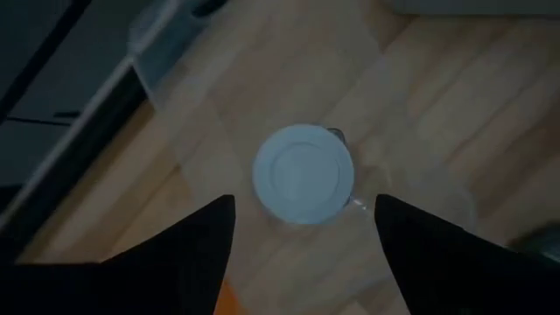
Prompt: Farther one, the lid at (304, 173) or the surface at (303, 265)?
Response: the surface at (303, 265)

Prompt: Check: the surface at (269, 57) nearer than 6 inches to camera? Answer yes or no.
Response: no

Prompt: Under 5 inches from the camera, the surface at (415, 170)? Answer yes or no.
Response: no

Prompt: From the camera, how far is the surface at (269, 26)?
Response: 9.3 inches

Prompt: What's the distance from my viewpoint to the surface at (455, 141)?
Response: 8.5 inches

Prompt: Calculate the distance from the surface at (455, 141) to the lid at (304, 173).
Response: 6.2 inches

